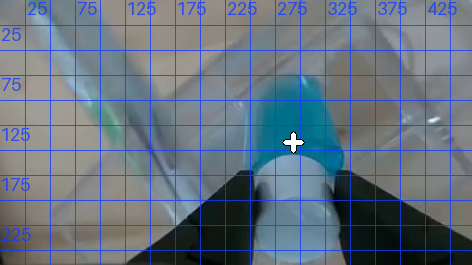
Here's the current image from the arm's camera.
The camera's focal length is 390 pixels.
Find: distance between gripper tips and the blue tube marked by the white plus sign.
0.012 meters
